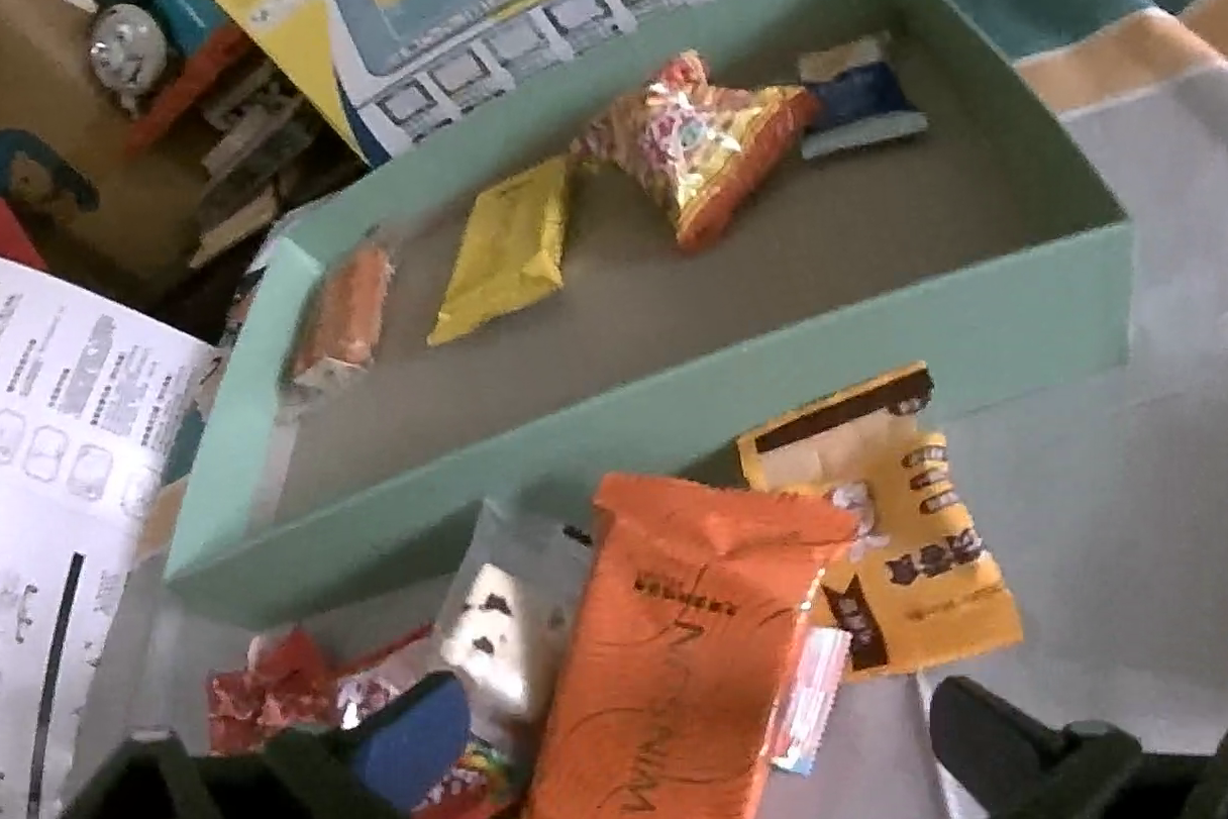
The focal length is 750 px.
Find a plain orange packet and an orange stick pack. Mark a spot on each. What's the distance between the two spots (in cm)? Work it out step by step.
Plain orange packet: at (678, 695), depth ≈ 17.7 cm
Orange stick pack: at (344, 315), depth ≈ 35.2 cm
Gap across the image ≈ 22.9 cm
Depth gap = 35.2 − 17.7 = 17.5 cm
Distance = √(gap across the image² + depth gap²) = √(22.9² + 17.5²) = 28.8 cm
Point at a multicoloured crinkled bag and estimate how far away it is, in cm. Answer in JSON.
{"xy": [697, 137], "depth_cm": 27.5}
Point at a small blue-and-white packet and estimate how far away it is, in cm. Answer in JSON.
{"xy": [858, 99], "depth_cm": 28.7}
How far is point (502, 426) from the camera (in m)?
0.296
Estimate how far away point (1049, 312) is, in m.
0.184
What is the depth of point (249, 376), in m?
0.348
